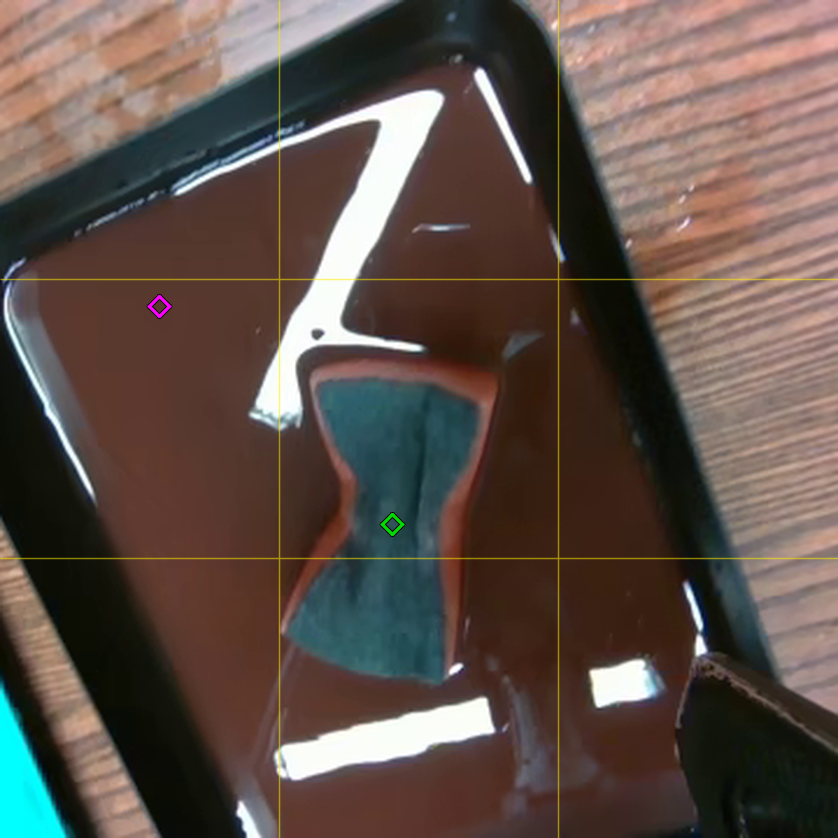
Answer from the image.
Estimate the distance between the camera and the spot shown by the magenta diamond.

24.0 cm

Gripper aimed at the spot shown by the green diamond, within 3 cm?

no

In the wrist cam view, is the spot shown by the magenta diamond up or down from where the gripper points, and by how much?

up 0.3 cm

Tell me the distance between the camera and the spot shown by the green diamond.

21.7 cm

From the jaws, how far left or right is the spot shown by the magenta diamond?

left 5.0 cm

